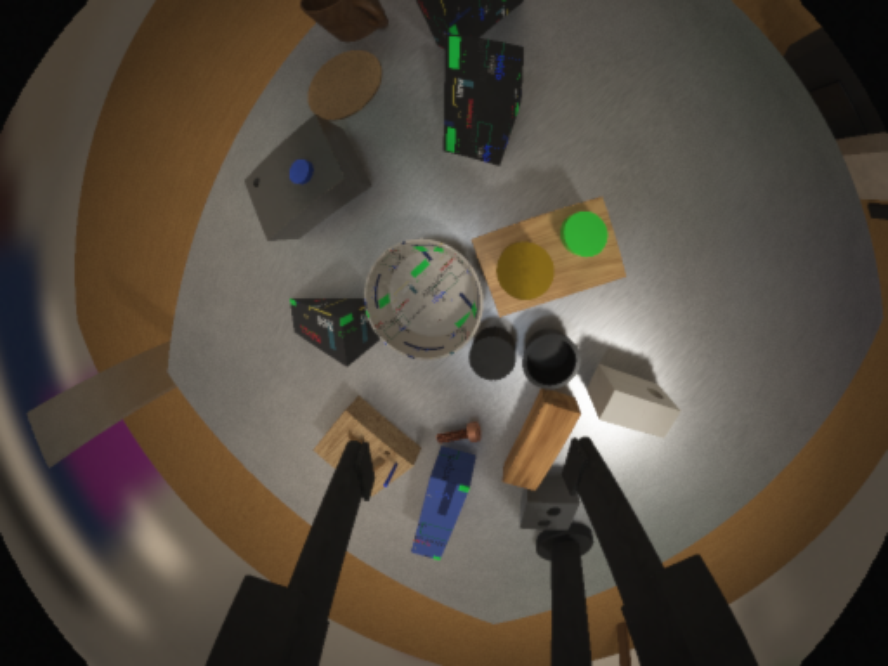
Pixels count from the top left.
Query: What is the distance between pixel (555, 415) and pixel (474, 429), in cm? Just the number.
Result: 8.9
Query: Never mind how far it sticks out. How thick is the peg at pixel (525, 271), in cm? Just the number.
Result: 3.2
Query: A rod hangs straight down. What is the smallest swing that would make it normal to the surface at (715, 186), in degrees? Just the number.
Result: 0
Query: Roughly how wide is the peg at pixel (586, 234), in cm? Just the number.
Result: 3.2
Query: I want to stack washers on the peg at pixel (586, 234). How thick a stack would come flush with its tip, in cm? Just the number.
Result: 1.8
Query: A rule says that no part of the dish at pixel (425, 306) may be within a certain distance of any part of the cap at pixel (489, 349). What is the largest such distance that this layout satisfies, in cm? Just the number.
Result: 0.7
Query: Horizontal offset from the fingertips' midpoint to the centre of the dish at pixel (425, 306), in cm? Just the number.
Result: 7.3
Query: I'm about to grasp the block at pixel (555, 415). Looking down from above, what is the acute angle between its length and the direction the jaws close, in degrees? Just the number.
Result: 75
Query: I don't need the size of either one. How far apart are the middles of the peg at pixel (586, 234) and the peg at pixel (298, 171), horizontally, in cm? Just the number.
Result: 24.3
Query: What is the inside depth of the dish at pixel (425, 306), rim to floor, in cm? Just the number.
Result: 3.4
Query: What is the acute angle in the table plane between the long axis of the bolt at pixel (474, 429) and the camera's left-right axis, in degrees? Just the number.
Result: 21
